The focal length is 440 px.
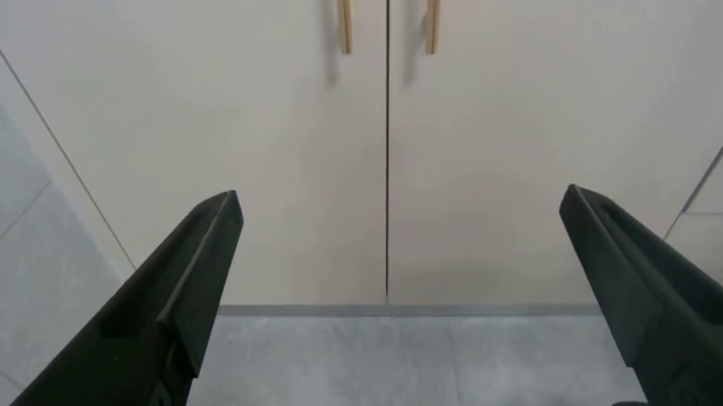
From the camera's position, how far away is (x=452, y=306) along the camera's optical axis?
29.84 inches

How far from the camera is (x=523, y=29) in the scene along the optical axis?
406mm

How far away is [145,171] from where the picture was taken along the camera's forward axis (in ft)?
1.679

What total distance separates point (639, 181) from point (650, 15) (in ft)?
0.687

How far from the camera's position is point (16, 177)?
480 millimetres

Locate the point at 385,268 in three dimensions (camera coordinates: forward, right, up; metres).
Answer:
(0.630, 0.033, -0.096)

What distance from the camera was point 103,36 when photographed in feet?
1.345

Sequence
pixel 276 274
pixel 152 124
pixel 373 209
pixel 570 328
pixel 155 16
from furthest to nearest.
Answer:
1. pixel 570 328
2. pixel 276 274
3. pixel 373 209
4. pixel 152 124
5. pixel 155 16

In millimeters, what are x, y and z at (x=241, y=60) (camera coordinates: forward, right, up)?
(425, -117, 137)

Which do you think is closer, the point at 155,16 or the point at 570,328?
the point at 155,16

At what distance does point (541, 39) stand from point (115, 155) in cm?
47.0

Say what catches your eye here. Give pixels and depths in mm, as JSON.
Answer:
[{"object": "double cabinet doors", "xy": [388, 137], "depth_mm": 488}]

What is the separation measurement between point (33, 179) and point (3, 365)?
21.0 centimetres

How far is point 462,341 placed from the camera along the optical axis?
745mm

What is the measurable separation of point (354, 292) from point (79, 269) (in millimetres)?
380

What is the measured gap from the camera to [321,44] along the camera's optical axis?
416 millimetres

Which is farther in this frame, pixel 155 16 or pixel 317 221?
pixel 317 221

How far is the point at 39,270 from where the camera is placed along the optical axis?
0.514 meters
